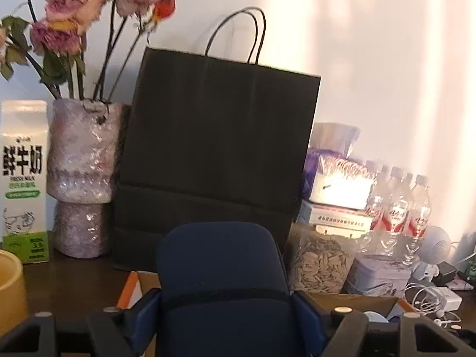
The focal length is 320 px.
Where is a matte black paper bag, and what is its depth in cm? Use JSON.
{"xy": [218, 133], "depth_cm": 42.5}
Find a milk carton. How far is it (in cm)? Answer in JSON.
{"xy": [23, 133], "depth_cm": 34.8}
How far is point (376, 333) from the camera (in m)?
0.089
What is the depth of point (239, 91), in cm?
41.2
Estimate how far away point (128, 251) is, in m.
0.461
